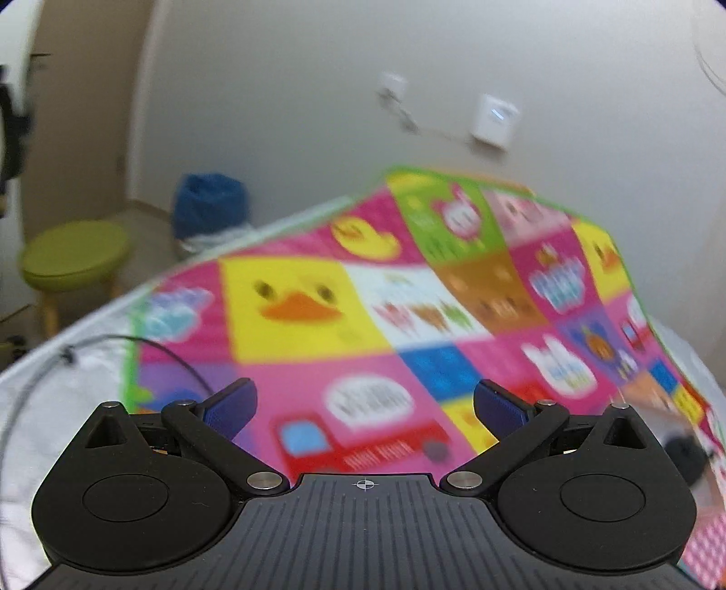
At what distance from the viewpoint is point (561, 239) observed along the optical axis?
2.243 feet

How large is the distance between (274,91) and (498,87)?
3.002 ft

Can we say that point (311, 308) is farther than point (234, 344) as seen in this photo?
Yes

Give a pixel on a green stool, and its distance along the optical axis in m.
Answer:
(72, 257), 0.693 m

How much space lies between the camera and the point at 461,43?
3.060ft

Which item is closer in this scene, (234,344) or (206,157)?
(234,344)

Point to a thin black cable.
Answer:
(136, 339)

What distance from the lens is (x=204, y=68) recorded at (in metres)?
1.262

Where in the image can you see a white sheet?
(68,386)

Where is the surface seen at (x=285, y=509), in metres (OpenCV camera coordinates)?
(-0.014, 0.038, 0.052)

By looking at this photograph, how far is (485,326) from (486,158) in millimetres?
816

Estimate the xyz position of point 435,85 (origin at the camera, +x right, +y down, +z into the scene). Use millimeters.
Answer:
(260, -779, 1038)

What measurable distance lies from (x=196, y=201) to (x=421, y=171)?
98.8 cm

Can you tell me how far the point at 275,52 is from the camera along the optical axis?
114.8cm

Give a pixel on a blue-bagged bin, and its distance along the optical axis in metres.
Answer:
(212, 204), 1.250 metres

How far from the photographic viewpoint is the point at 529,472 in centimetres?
5.9

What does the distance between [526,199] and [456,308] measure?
360 millimetres

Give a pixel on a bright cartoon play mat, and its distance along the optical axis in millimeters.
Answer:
(317, 318), 428 millimeters

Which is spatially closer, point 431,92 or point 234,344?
point 234,344

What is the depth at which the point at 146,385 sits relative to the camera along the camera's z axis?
10.37 inches

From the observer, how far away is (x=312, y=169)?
1334 mm

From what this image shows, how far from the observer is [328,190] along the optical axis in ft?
4.433
